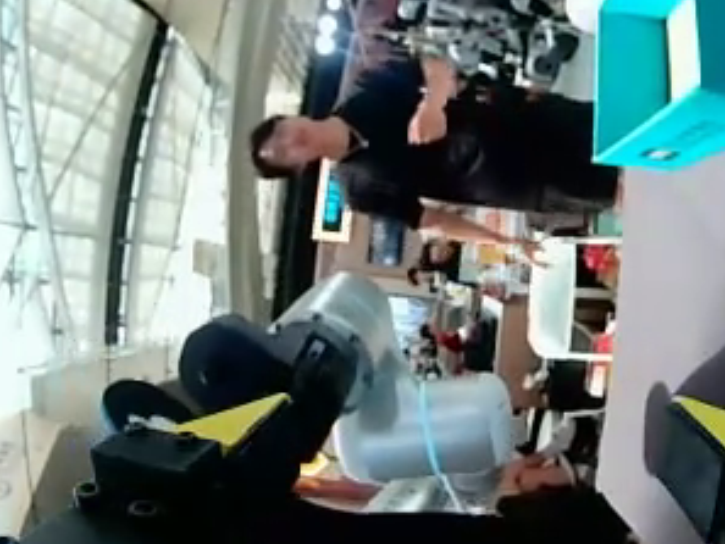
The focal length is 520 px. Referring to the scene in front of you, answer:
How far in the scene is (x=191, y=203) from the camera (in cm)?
637.4

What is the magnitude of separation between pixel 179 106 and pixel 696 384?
6.598 meters

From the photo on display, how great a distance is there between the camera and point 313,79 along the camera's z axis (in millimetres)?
6242

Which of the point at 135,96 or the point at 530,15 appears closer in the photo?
the point at 530,15

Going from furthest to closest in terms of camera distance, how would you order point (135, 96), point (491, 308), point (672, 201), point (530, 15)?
1. point (135, 96)
2. point (530, 15)
3. point (491, 308)
4. point (672, 201)

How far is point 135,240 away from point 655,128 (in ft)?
20.093

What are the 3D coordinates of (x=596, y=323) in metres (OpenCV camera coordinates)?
(1.128, 0.269, 2.317)

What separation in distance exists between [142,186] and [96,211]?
0.743 meters

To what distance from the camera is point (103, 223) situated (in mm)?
5395

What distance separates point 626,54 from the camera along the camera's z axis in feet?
2.466

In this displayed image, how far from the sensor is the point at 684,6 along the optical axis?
64.0 cm

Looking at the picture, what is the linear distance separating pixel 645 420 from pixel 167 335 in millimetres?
6223

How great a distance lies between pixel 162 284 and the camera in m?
6.222

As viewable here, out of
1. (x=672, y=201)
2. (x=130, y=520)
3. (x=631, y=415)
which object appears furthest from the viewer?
(x=631, y=415)

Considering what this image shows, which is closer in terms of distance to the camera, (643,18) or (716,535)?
(716,535)

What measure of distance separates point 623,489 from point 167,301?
618.1 cm

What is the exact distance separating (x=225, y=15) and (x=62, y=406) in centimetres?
486.1

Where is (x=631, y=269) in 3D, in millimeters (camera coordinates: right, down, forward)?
(519, 3, 905)

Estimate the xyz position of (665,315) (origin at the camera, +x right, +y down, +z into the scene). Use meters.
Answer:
(0.491, 0.083, 0.740)

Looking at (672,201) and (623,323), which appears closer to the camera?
(672,201)

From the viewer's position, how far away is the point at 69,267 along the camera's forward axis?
16.221 feet

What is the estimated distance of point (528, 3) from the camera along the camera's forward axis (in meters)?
3.436

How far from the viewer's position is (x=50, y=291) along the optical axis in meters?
4.684
